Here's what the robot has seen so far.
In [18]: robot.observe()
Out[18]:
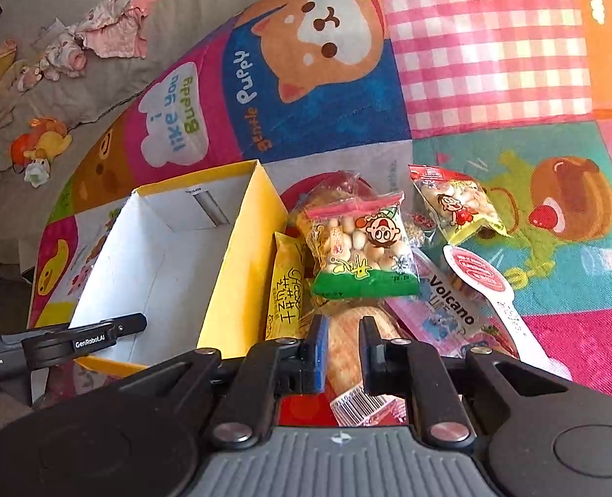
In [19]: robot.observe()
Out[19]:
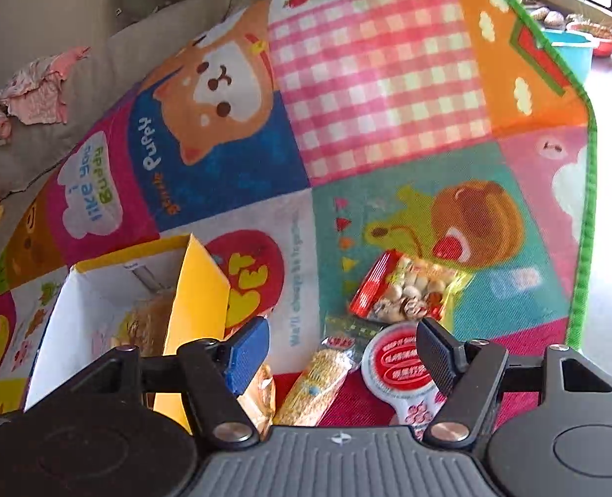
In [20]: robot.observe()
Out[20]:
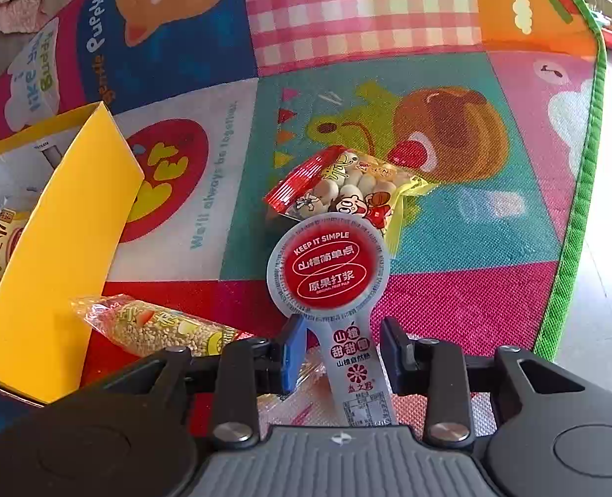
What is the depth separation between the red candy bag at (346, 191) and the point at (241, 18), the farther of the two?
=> 2.8 inches
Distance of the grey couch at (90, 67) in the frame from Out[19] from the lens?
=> 35.0 inches
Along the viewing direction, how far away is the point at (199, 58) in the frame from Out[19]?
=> 14.8 inches
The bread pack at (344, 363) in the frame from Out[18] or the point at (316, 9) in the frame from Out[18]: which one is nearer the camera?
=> the bread pack at (344, 363) in the frame from Out[18]
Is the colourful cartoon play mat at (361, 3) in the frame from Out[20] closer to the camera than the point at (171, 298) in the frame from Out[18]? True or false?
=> true
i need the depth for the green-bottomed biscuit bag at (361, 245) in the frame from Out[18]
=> 10.0 inches
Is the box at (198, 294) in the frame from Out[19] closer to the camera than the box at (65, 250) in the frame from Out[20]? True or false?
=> false
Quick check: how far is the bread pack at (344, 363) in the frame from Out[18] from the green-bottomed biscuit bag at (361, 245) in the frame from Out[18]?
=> 3.3 inches
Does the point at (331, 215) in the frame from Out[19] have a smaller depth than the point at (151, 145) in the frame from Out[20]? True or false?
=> false
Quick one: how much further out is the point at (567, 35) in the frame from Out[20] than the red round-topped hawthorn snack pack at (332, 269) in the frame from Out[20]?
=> 2.2 inches
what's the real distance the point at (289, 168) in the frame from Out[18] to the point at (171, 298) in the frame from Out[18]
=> 7.5 inches
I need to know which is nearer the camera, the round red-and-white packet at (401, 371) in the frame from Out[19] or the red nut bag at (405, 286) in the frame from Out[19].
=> the round red-and-white packet
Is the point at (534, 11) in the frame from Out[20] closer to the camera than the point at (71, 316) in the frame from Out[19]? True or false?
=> true
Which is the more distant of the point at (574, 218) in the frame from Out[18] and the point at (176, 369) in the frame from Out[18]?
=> the point at (574, 218) in the frame from Out[18]
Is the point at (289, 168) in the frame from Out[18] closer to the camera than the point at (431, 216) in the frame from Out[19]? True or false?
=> false
